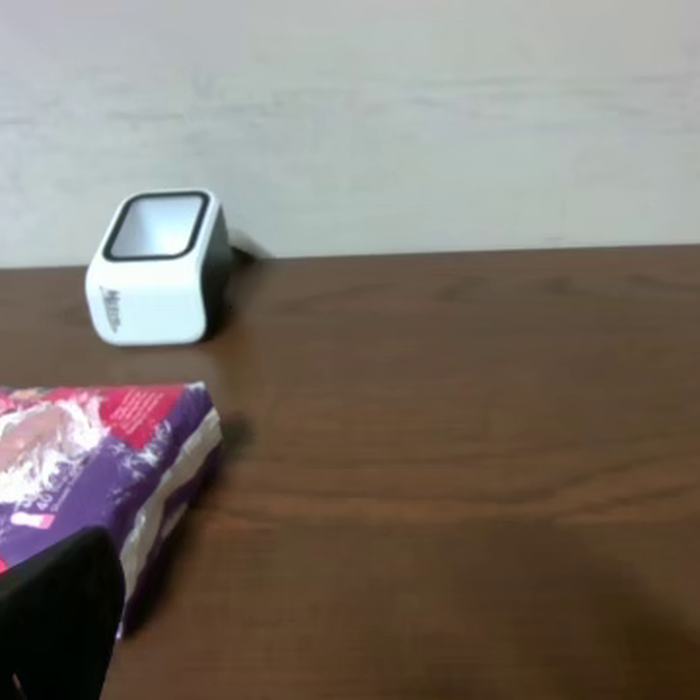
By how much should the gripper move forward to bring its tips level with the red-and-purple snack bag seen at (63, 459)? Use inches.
Approx. 6.1 in
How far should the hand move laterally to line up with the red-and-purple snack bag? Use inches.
Left: 6.3 in
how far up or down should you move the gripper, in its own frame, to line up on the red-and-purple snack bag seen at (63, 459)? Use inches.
Down: 3.4 in
